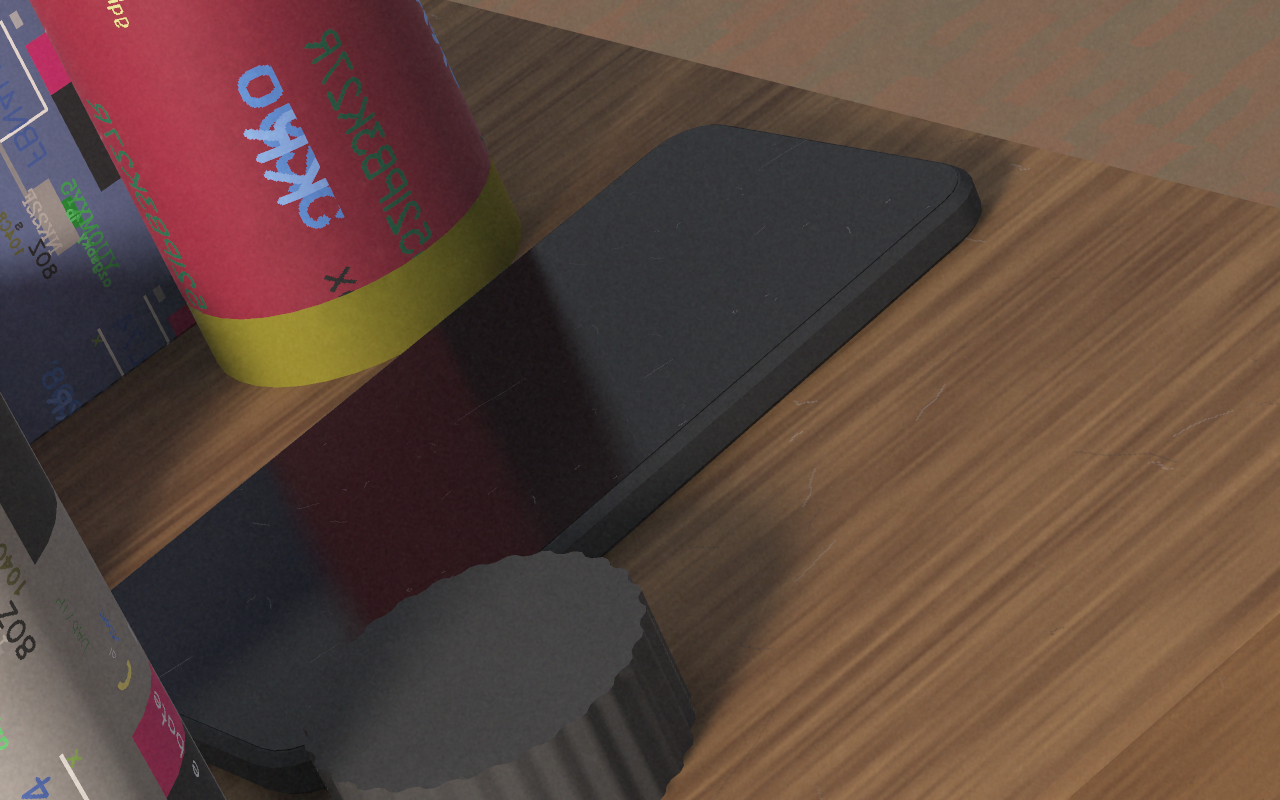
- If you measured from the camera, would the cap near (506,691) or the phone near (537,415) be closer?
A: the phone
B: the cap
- B
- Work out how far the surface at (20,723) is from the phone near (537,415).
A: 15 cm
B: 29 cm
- A
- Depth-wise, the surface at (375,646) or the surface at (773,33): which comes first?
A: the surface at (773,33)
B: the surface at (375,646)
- B
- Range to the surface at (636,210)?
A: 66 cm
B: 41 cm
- A
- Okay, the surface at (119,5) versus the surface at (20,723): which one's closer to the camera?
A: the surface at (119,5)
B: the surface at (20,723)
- B
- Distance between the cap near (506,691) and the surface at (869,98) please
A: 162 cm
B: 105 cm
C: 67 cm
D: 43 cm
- A
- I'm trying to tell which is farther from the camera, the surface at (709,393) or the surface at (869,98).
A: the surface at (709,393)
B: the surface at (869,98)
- B
